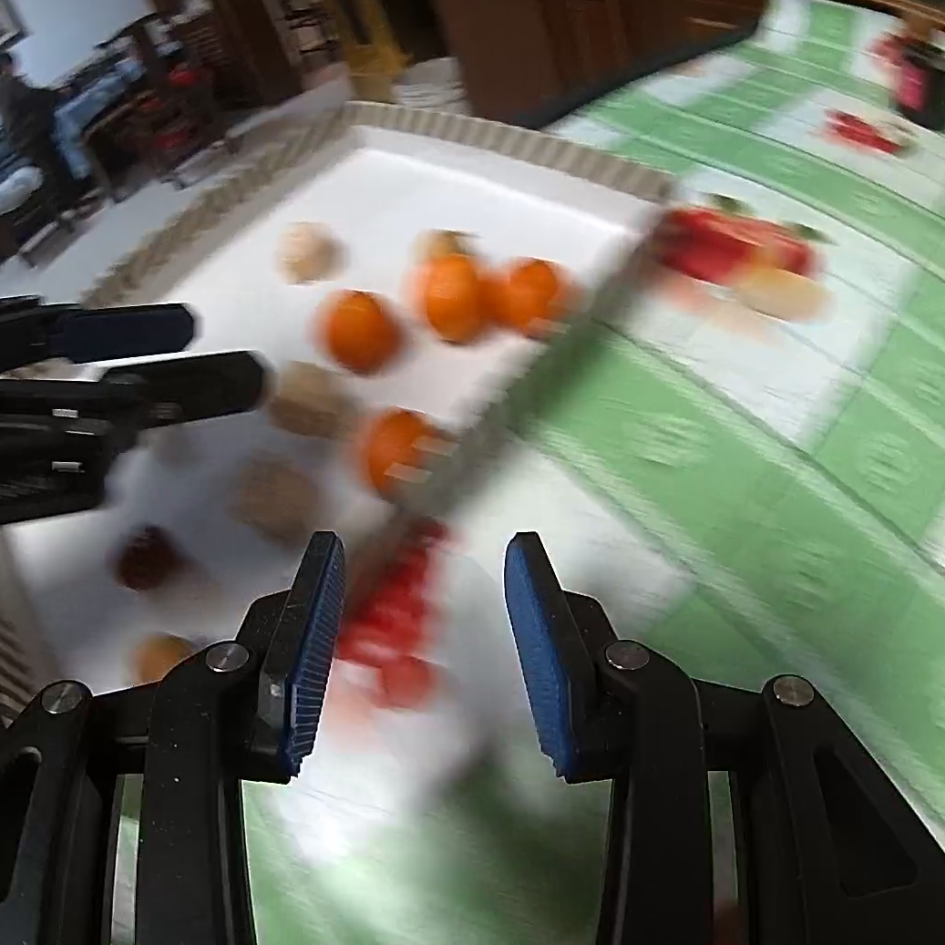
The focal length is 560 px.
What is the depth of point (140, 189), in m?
2.98
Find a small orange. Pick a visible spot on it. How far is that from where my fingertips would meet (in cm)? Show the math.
Where the fingertips would meet: pixel (419, 563), depth ≈ 12.9 cm
Small orange: pixel (363, 333), depth ≈ 20.7 cm
Ahead = object depth - fingertip depth = 20.7 - 12.9 = 7.8 cm
Right of the fingertips ≈ -2.0 cm
Down from the fingertips ≈ -6.4 cm
Total distance = √(ahead² + right² + down²) = √(7.8² + (-2.0)² + (-6.4)²) = 10.3 cm
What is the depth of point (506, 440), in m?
0.18
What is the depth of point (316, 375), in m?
0.20
